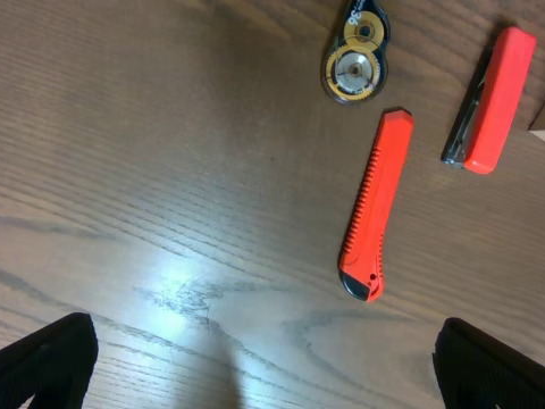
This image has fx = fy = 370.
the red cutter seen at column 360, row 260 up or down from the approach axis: down
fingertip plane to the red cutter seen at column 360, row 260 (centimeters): 16.5
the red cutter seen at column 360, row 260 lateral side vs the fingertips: right
